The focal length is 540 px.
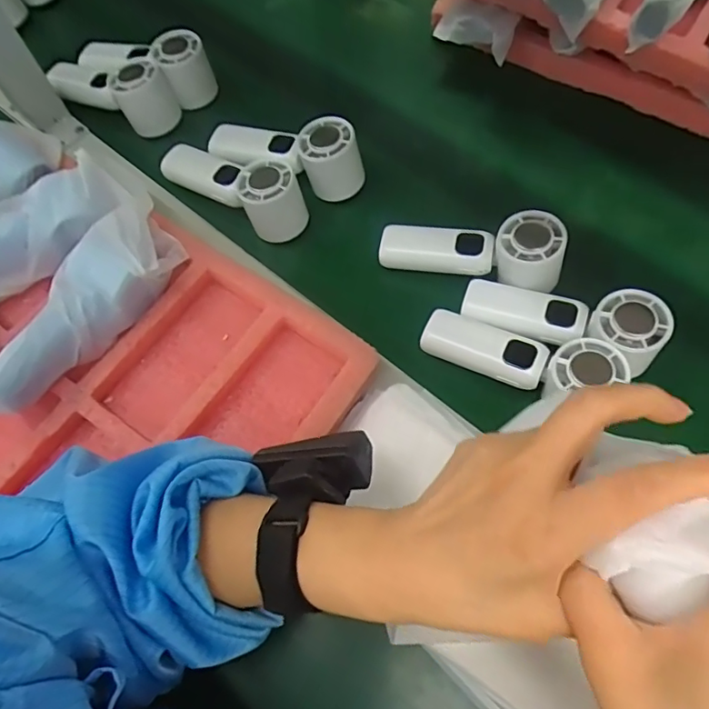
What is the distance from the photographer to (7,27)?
0.491m

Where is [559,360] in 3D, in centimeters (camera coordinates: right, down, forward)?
(15.3, 0.4, 39.9)

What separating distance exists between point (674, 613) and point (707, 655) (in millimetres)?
23

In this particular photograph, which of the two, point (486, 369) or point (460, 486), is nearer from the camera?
point (460, 486)

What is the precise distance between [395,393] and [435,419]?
0.037 m

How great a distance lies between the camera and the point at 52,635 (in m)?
0.228

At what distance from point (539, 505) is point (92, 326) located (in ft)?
1.171

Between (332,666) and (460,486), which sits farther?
(332,666)

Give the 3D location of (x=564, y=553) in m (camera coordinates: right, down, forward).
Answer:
(0.082, 0.077, 0.209)

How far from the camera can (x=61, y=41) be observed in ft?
2.329

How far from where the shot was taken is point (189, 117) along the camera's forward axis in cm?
58.9

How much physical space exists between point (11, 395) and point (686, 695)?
0.434 metres

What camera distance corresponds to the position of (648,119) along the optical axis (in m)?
0.576

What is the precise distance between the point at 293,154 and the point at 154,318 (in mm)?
200

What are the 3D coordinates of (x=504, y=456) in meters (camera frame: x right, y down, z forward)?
(0.066, 0.045, 0.236)

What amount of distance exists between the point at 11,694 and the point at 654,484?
242 millimetres

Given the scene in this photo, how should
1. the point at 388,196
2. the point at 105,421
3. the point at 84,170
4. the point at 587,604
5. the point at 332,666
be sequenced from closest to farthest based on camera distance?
1. the point at 587,604
2. the point at 332,666
3. the point at 105,421
4. the point at 84,170
5. the point at 388,196

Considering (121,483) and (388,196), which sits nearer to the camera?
(121,483)

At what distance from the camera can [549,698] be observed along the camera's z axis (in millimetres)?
341

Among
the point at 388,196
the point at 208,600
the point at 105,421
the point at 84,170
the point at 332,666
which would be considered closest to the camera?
the point at 208,600

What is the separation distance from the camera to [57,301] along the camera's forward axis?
0.404 m

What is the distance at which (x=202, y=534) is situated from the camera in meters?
0.296

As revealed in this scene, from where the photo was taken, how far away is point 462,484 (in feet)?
0.809
